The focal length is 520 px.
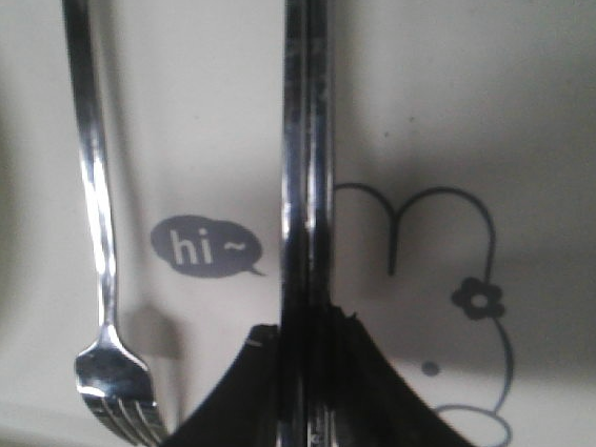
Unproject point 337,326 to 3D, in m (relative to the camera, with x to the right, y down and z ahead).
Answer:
(0.008, 0.022, 0.111)

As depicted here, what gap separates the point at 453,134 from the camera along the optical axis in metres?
0.118

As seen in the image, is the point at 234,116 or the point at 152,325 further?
the point at 152,325

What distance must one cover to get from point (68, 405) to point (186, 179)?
9.5 centimetres

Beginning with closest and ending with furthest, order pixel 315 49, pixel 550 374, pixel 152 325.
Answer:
pixel 315 49, pixel 550 374, pixel 152 325

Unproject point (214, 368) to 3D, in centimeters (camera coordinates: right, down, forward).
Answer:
(-2.5, 4.4, 15.6)

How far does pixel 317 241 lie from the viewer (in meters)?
0.117

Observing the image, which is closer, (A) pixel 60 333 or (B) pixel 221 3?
(B) pixel 221 3

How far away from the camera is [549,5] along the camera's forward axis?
0.106 m

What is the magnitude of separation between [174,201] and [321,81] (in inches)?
2.16

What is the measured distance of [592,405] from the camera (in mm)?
129

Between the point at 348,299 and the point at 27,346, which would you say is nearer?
the point at 348,299

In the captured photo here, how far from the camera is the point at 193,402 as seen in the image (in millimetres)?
162

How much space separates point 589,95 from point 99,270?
5.14 inches

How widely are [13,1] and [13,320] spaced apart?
9.7cm

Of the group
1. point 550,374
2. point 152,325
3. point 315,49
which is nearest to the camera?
point 315,49

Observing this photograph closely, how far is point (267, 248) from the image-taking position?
0.455 ft

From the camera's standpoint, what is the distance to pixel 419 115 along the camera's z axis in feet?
0.389

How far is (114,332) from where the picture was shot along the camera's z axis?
0.474 feet

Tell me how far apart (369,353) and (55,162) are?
103 mm

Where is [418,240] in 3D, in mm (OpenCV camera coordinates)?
(30, 4, 128)

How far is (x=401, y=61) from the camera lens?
4.57 inches

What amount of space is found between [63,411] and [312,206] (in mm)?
124
